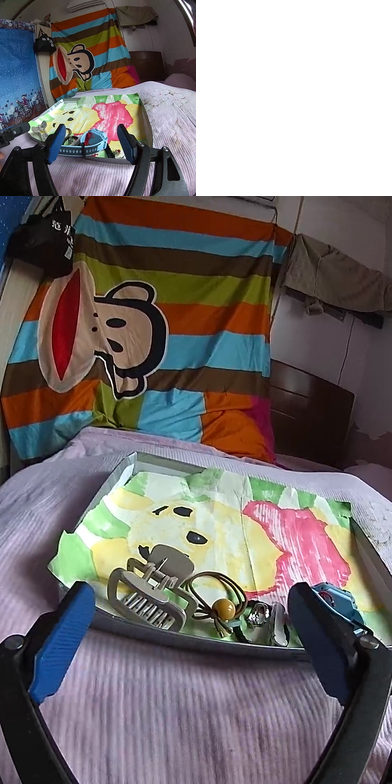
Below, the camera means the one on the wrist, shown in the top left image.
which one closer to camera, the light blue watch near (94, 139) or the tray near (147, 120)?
light blue watch
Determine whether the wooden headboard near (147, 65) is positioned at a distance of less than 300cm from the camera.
yes
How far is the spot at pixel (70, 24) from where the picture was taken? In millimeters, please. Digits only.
1270
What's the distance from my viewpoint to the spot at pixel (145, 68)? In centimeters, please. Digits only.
135.4
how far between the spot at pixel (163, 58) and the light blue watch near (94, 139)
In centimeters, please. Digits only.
176.5
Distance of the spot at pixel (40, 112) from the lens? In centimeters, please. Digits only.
103.5
